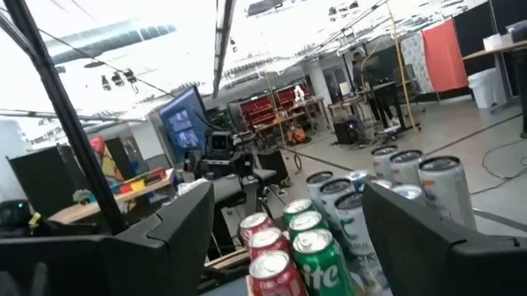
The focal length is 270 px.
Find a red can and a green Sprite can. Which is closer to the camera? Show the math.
Red can: pixel (257, 222), depth ~ 49.3 cm
Green Sprite can: pixel (308, 221), depth ~ 42.4 cm
Depths: 42.4 < 49.3
Closer to the camera: green Sprite can
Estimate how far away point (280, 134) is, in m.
5.875
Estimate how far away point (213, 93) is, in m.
5.208
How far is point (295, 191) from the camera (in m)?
3.798
